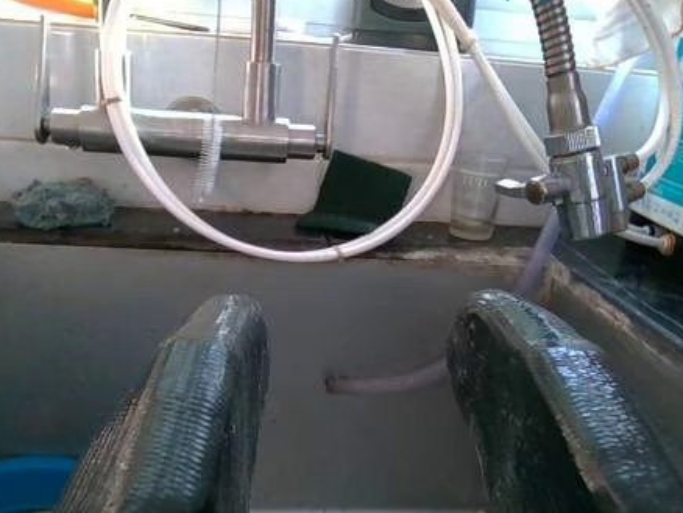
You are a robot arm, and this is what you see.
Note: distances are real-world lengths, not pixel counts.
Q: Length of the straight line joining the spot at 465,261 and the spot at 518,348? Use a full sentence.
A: The distance separating the spot at 465,261 and the spot at 518,348 is roughly 36.2 cm.
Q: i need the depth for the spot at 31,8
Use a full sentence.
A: The spot at 31,8 is at a depth of 42.7 cm.
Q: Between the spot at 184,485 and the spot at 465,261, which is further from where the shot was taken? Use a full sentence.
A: Between the spot at 465,261 and the spot at 184,485, the one lying at greater depth is the spot at 465,261.
